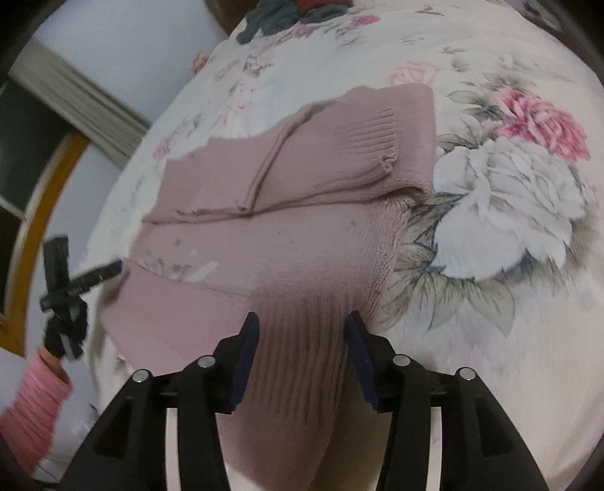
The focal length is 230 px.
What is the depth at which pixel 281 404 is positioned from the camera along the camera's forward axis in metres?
0.134

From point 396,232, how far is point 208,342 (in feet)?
0.598

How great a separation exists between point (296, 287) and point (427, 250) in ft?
0.318

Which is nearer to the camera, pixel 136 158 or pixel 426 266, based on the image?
pixel 426 266

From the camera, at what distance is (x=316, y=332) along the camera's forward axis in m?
0.148

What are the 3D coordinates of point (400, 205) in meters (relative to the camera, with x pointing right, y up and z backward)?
(0.072, 0.038, -0.155)

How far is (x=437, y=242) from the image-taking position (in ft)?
0.436

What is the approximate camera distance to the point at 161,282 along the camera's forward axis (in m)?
0.272

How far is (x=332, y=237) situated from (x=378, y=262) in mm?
45

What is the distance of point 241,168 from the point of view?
28.1cm

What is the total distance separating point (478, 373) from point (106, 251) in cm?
75.0

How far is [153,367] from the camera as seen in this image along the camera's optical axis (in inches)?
8.02

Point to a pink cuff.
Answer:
[38, 400]

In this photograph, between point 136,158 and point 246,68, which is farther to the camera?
point 136,158

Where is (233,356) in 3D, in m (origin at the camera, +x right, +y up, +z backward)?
(-0.028, -0.040, -0.085)

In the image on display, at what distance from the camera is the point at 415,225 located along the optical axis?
0.145 meters

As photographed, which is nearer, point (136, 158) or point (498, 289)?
point (498, 289)

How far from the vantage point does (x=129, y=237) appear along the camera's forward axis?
0.412 m
